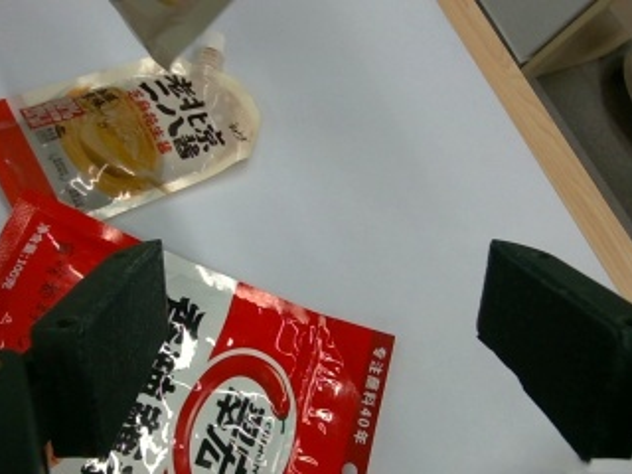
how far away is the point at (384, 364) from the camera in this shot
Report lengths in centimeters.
25.4 centimeters.

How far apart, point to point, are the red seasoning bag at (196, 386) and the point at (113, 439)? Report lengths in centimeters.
16.4 centimeters.

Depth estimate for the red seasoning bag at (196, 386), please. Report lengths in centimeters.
22.3 centimeters.

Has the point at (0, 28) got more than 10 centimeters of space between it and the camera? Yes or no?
Yes.

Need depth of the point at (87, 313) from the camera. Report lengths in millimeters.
64 millimeters.

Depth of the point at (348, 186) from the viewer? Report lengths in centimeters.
31.1 centimeters.

